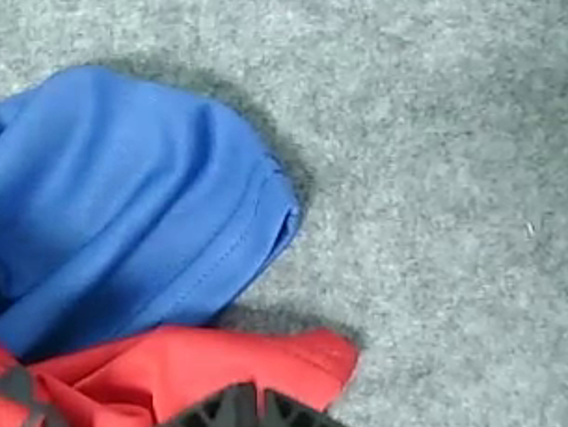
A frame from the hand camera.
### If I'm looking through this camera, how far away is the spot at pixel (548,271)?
about 0.248 m

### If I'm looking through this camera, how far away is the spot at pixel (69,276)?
about 0.257 m

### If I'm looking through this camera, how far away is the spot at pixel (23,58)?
about 0.281 m

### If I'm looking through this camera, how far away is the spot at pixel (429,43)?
about 0.259 m

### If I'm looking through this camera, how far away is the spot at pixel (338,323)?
about 0.258 m

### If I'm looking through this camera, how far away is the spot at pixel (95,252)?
about 0.256 m

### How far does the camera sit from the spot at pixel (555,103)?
about 0.251 m

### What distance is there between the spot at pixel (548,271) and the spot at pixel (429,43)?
about 0.078 m

